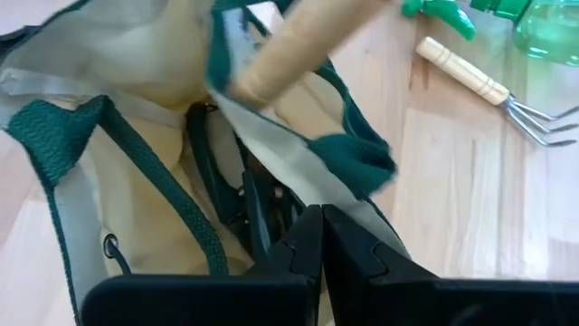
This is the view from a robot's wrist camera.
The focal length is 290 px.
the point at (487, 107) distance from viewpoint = 28 centimetres.
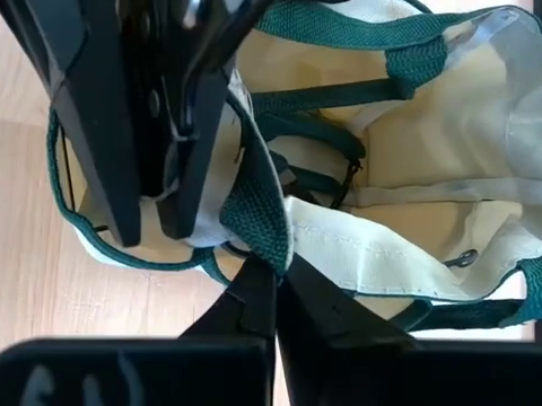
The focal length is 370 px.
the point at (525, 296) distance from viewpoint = 15 centimetres.
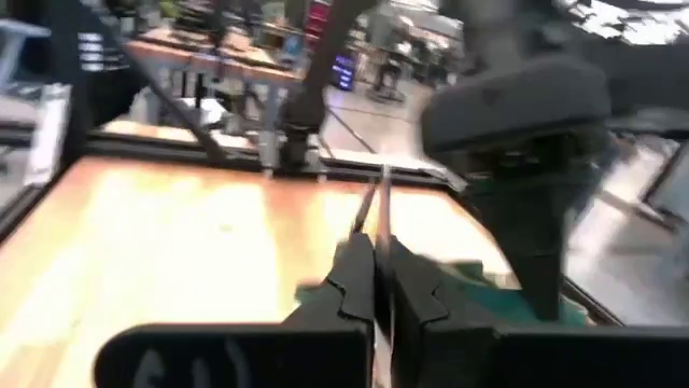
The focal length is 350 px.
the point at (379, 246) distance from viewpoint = 10 centimetres.
